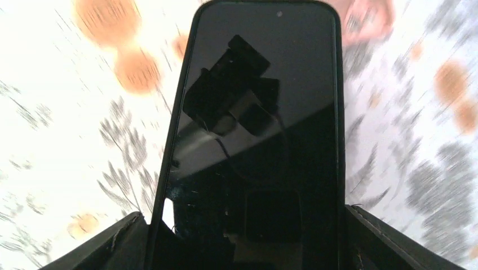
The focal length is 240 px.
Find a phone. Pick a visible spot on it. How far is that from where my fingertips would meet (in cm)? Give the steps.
Where the fingertips would meet: pixel (244, 223), depth ≈ 9.5 cm
Phone: pixel (253, 175), depth ≈ 9.6 cm
Ahead = object depth − fingertip depth = 9.6 − 9.5 = 0.1 cm
Right of the fingertips ≈ 0.3 cm
Down from the fingertips ≈ -1.9 cm
Straight-line distance = √(ahead² + right² + down²) = √(0.1² + 0.3² + (-1.9)²) = 1.9 cm
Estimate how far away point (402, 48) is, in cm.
22.0
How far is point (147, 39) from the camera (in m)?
0.16
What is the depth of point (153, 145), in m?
0.17
